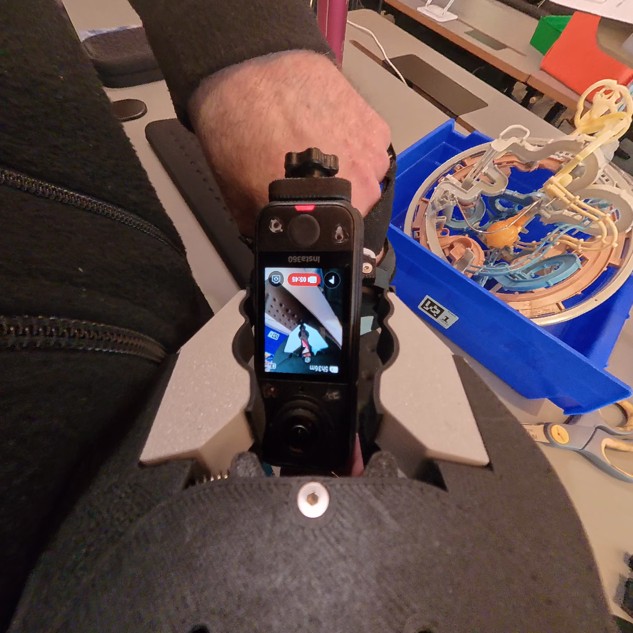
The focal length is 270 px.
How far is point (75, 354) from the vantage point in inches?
2.68

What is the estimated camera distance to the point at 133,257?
0.092 m

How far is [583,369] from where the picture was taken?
20.7cm

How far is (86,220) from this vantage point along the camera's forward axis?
0.080 meters

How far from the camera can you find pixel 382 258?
0.151 metres

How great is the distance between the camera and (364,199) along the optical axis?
14.8cm

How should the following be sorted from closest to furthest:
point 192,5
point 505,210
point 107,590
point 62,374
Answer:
1. point 107,590
2. point 62,374
3. point 192,5
4. point 505,210

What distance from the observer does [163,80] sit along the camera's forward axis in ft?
1.760

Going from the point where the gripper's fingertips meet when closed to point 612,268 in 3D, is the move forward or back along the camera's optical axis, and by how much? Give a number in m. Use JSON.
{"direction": "forward", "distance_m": 0.108}

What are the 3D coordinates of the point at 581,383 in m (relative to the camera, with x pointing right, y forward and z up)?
(0.218, 0.219, -0.055)

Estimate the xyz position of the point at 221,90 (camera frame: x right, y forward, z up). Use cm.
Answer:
(-5.5, 15.4, 13.1)

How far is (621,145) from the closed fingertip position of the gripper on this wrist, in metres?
1.664

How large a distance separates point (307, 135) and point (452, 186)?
0.208m

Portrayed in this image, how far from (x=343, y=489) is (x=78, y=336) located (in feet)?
0.249

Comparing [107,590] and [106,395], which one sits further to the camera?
[106,395]

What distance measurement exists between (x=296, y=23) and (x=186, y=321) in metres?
0.185

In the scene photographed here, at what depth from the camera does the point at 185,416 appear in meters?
0.068

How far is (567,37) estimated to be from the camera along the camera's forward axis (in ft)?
4.041

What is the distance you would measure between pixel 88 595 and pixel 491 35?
250.0cm

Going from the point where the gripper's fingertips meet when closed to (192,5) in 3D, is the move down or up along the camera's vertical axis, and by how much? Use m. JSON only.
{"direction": "up", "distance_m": 0.150}

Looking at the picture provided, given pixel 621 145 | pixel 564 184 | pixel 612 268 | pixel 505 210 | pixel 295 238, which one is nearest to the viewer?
pixel 295 238

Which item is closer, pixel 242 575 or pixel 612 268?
pixel 242 575

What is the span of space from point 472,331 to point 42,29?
1.060 ft

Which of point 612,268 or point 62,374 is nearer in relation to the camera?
point 62,374

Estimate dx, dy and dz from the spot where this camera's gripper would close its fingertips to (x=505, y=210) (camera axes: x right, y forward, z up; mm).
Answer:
(229, 170, 113)

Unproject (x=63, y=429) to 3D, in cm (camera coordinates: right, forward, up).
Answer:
(-6.0, 6.3, -2.7)

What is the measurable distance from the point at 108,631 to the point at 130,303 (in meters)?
0.078
